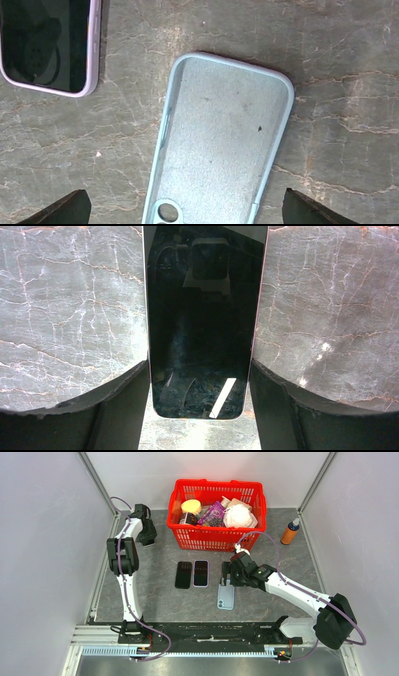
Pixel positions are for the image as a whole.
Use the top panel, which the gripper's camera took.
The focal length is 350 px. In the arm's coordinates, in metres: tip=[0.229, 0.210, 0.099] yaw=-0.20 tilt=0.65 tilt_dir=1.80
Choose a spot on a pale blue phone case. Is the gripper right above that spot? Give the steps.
Pale blue phone case: at (221, 148)
Going straight down, the gripper lands at: (226, 145)
Offset right in the picture ≈ -0.004 m
Offset up in the picture ≈ -0.002 m
Picture right, in the arm's axes = (cos(yaw), sin(yaw)) = (cos(-0.20), sin(-0.20)) = (0.980, -0.199)
Picture up, in the arm's axes = (-sin(yaw), cos(yaw)) = (0.199, 0.980)
Move = offset right × picture right + offset up × picture up = -0.004 × (0.980, -0.199) + (-0.002) × (0.199, 0.980) = (-0.004, -0.001) m
Target = tip + move = (0.229, 0.210) + (-0.004, -0.001) = (0.225, 0.209) m
Length of the move = √((-0.004)² + (-0.001)²) = 0.004 m
Lined up (within 0.02 m)? 0.004 < 0.02, so yes
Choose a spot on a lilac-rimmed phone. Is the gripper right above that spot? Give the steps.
Lilac-rimmed phone: at (47, 24)
Going straight down, the gripper lands at: (226, 145)
Offset right in the picture ≈ -0.119 m
Offset up in the picture ≈ 0.078 m
Picture right, in the arm's axes = (cos(yaw), sin(yaw)) = (cos(-0.20), sin(-0.20)) = (0.980, -0.199)
Picture up, in the arm's axes = (-sin(yaw), cos(yaw)) = (0.199, 0.980)
Move = offset right × picture right + offset up × picture up = -0.119 × (0.980, -0.199) + 0.078 × (0.199, 0.980) = (-0.101, 0.100) m
Target = tip + move = (0.229, 0.210) + (-0.101, 0.100) = (0.128, 0.310) m
Length of the move = √((-0.101)² + 0.100²) = 0.142 m
Lined up (within 0.02 m)? 0.142 ≥ 0.02, so no
